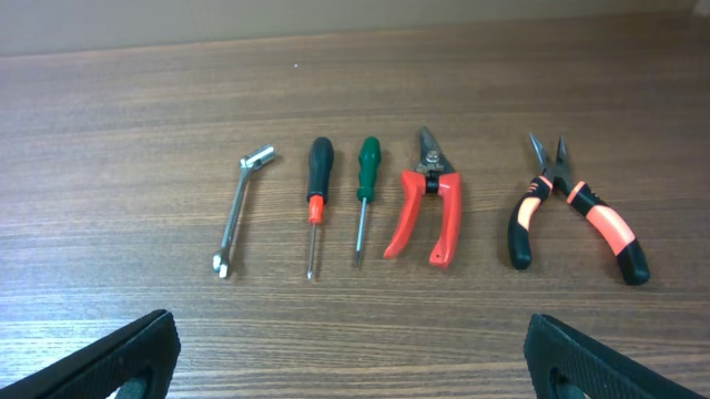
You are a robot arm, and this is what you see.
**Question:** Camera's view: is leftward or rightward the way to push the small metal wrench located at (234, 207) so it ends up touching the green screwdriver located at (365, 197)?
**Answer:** rightward

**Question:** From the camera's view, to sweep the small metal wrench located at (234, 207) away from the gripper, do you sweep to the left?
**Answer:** yes

